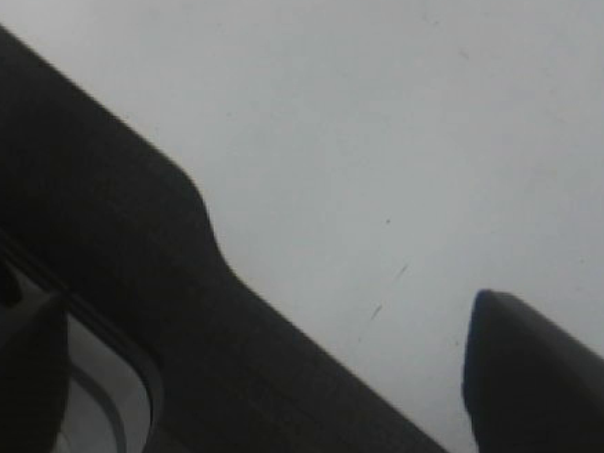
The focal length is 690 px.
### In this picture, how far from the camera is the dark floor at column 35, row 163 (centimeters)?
approx. 100.7 centimeters

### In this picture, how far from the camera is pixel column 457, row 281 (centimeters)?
approx. 35.2 centimeters

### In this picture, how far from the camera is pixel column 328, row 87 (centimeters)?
approx. 35.6 centimeters

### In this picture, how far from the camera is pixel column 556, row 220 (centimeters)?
approx. 35.8 centimeters

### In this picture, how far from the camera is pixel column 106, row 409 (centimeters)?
approx. 56.9 centimeters

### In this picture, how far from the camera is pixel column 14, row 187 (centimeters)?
approx. 100.4 centimeters

